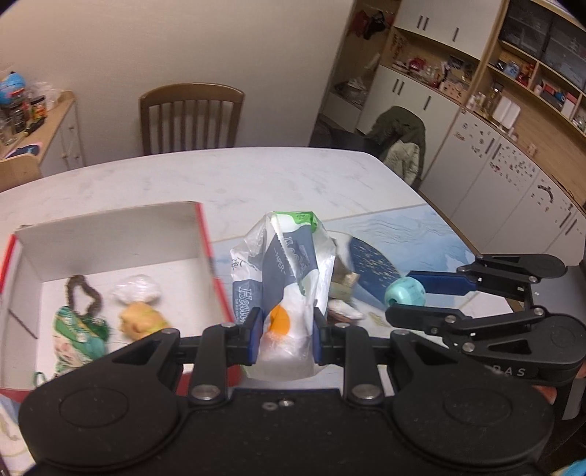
Measured point to point, the surface at (96, 257) and the surface at (163, 344) are 0.316 metres apart.
Going straight from the surface at (223, 77) to the surface at (490, 183) covers 1.900 metres.
A string stretched from the surface at (358, 244) to the surface at (348, 203) would measure 0.126 metres.
The camera depth at the surface at (358, 244) is 0.503 metres.
